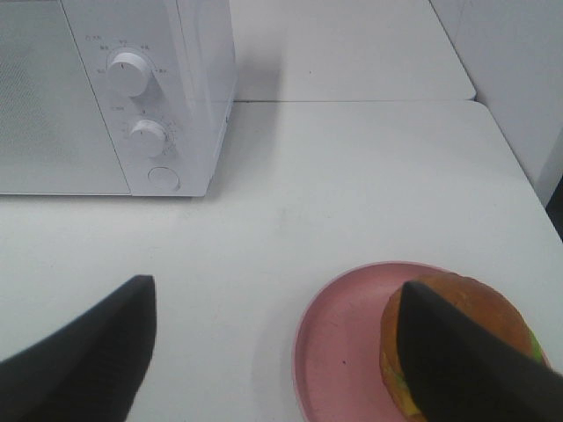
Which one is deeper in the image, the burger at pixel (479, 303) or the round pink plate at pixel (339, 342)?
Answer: round pink plate
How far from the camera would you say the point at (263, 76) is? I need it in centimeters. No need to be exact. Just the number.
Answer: 76
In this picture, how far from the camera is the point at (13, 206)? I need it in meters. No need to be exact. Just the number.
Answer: 0.55
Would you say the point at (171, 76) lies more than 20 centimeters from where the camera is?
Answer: Yep
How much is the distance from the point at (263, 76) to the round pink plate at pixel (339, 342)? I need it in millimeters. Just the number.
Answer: 498
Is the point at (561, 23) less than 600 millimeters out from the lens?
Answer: Yep
